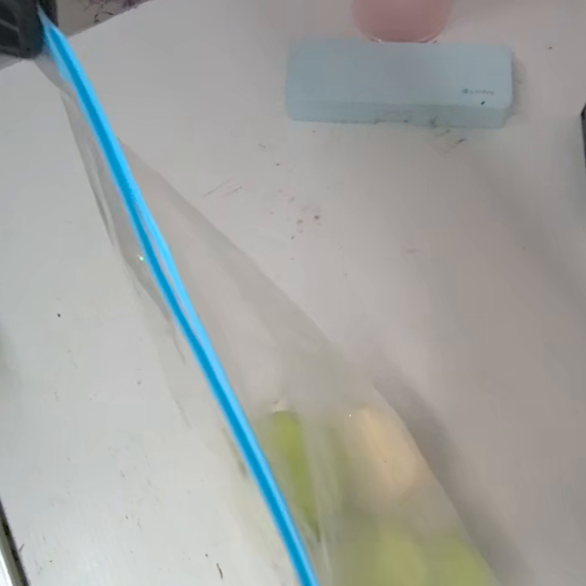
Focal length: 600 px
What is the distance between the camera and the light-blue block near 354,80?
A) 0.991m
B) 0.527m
B
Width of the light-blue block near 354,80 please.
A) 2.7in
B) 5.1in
A
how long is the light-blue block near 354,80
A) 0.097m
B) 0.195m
B
